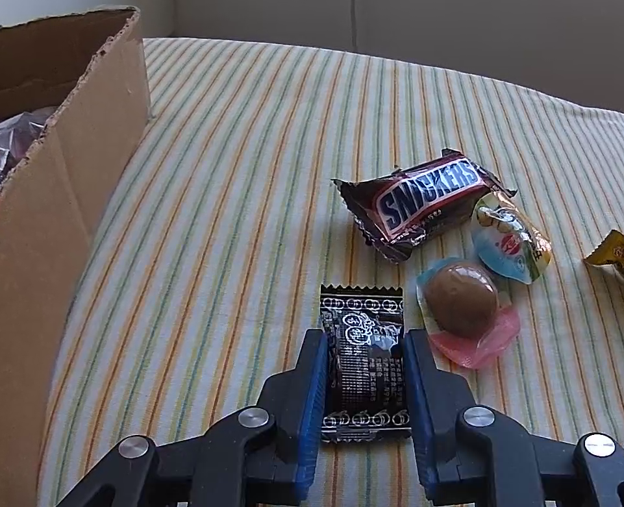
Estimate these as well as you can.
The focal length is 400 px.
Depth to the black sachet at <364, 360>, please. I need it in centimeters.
roughly 11.6 centimeters

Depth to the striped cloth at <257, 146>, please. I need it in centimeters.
roughly 18.8 centimeters

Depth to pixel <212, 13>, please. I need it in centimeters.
roughly 54.9 centimeters

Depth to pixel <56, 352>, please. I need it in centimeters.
roughly 11.4 centimeters

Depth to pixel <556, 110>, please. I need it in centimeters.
roughly 24.1 centimeters

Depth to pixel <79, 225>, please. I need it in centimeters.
roughly 13.0 centimeters

